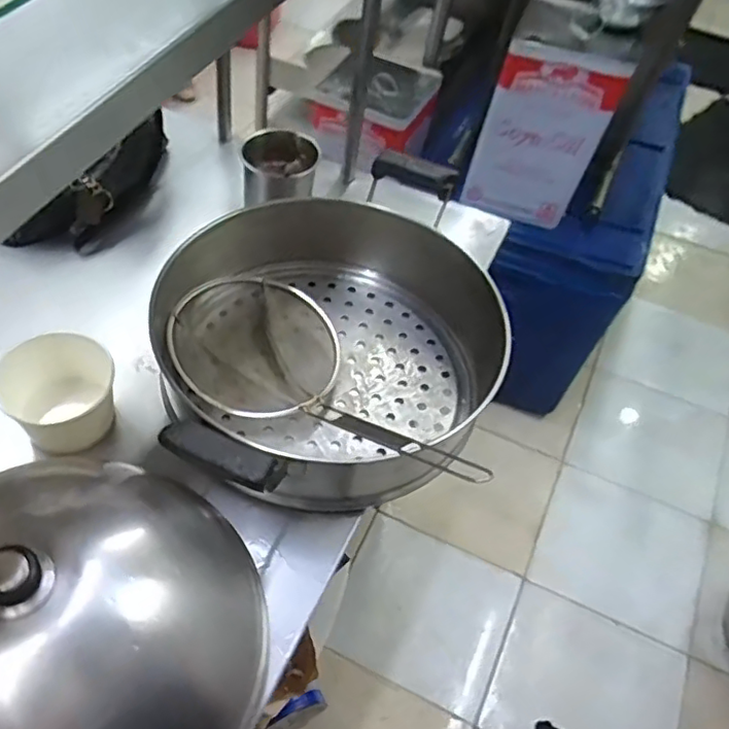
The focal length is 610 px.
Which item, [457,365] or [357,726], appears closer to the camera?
[457,365]

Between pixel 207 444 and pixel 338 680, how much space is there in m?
1.04

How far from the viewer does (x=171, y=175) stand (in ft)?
3.67

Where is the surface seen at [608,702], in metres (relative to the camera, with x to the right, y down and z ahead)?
(0.580, 0.819, 1.484)

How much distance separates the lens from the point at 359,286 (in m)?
0.95

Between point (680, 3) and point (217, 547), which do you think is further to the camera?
point (680, 3)

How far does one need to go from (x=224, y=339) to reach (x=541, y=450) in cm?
135.8

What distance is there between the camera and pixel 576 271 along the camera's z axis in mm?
1696

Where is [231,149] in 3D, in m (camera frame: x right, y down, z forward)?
(-0.255, -0.389, 1.187)

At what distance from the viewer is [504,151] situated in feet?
5.23

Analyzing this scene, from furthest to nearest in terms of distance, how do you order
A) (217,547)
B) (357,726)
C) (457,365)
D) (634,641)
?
(634,641) > (357,726) > (457,365) > (217,547)

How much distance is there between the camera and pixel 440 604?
1576 millimetres

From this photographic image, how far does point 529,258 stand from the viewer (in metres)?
1.72

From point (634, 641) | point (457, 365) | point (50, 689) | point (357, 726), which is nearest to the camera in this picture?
point (50, 689)

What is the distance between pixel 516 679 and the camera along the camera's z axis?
4.903 ft

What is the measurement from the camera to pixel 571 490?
74.59 inches

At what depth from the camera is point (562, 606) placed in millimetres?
1637

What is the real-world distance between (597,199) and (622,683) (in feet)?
3.93

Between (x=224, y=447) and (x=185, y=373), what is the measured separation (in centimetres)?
23.4

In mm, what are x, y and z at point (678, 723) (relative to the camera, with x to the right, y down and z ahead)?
(731, 851, 1472)

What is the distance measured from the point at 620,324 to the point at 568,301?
0.66m

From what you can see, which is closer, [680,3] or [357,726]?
[357,726]

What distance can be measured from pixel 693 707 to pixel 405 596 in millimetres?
713
